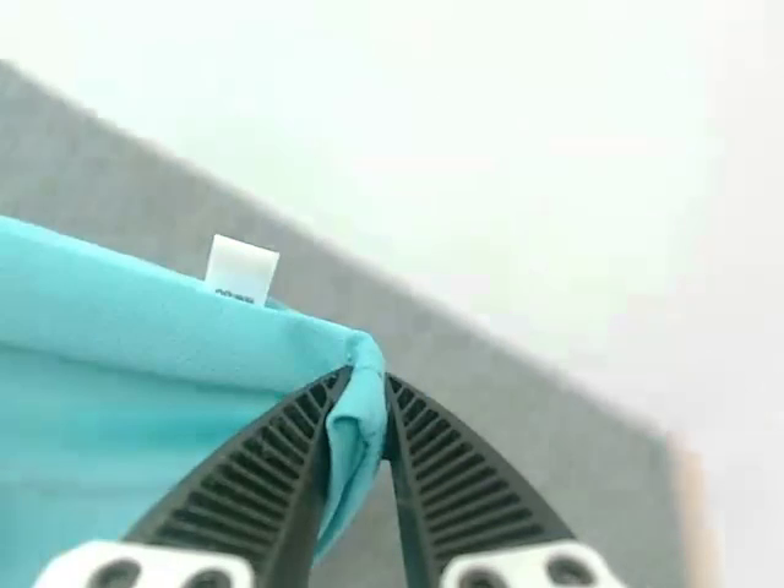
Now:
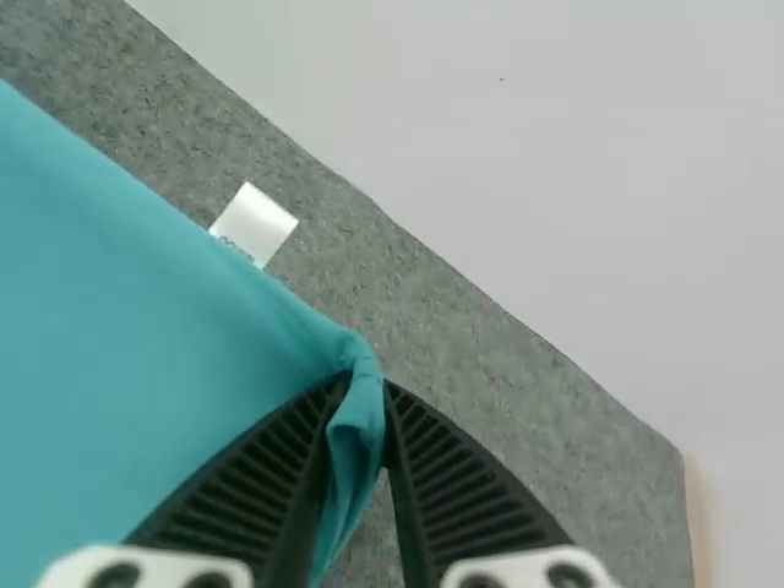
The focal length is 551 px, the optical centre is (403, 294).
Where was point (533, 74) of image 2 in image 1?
[482, 220]
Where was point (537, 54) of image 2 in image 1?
[481, 210]
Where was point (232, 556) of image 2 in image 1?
on the gripper
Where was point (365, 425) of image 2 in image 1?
moved
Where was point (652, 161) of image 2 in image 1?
[570, 258]
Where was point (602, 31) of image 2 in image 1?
[514, 193]
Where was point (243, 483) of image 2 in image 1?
on the gripper
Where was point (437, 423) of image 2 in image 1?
on the gripper
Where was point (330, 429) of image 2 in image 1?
on the gripper
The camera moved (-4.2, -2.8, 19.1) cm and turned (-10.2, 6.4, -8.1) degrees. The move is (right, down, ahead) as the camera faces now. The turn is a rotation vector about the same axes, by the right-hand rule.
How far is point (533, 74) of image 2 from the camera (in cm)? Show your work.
In image 1: (482, 220)
Lens distortion: small
Without the rotation = (482, 220) rotated by (10.2, -6.4, 8.1) degrees = (439, 126)
Shift in x = 439 - 533 = -94 px
Pixels from centre = 439 - 403 = 36 px
Depth = (focal length * move right - pixels from centre * move ahead) / shift = (551 * (-4.2) - 36 * 19.1) / (-94) = (-2314.2 - 687.6) / (-94) = -3001.8 / (-94) = 31.9 cm
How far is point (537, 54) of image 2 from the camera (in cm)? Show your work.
In image 1: (481, 210)
Lens distortion: small
Without the rotation = (481, 210) rotated by (10.2, -6.4, 8.1) degrees = (439, 116)
Shift in x = 439 - 537 = -98 px
Pixels from centre = 439 - 403 = 36 px
Depth = (focal length * move right - pixels from centre * move ahead) / shift = (551 * (-4.2) - 36 * 19.1) / (-98) = (-2314.2 - 687.6) / (-98) = -3001.8 / (-98) = 30.6 cm
